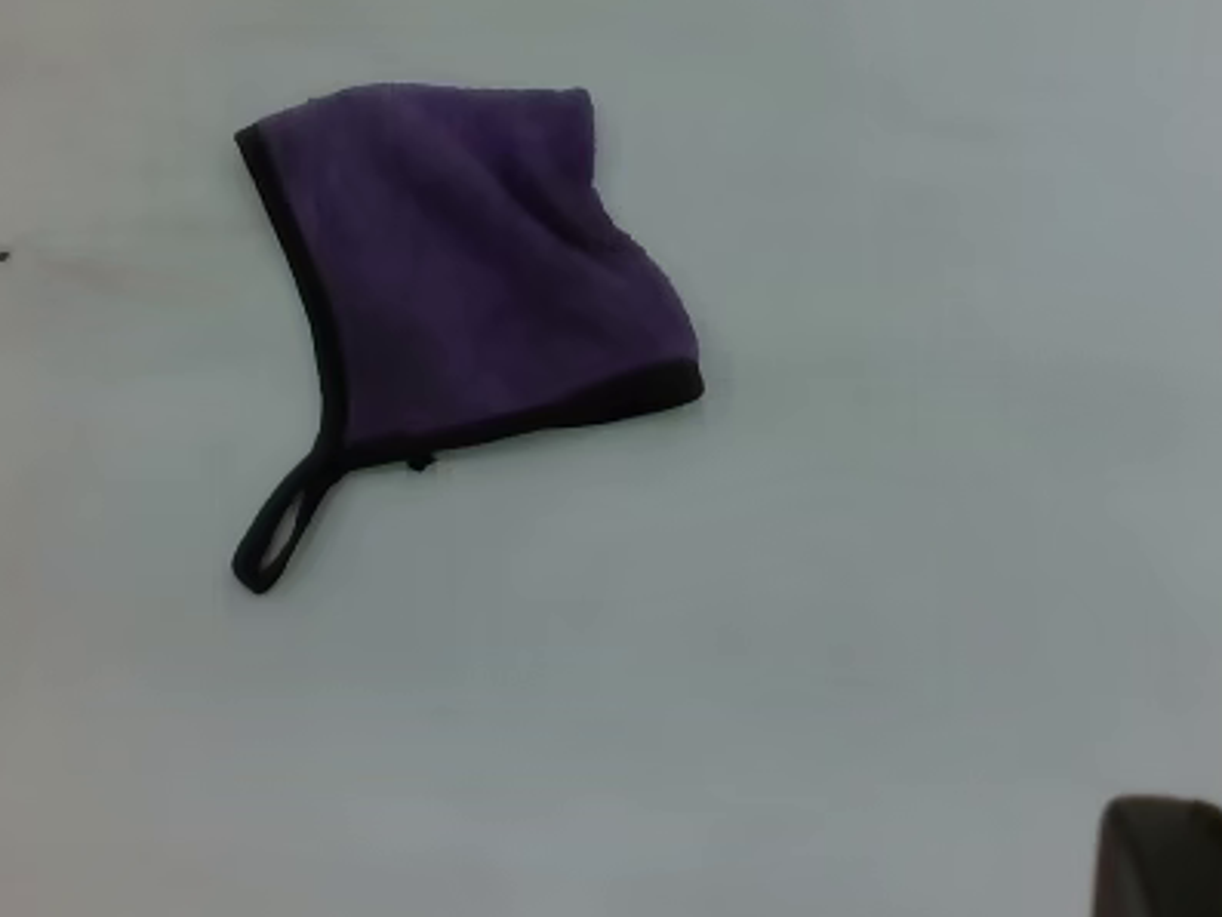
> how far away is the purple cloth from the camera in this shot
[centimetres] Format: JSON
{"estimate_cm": 56.0}
